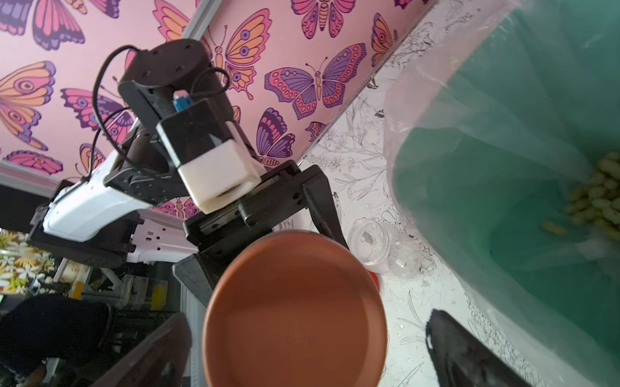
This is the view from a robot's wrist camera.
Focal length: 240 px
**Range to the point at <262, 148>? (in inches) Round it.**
30 inches

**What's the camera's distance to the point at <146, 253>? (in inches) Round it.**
17 inches

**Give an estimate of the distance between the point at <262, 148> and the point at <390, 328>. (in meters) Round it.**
0.57 meters

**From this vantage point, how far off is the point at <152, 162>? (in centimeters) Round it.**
23 centimeters

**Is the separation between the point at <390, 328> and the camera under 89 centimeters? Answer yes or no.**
yes

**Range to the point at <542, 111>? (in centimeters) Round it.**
23 centimeters

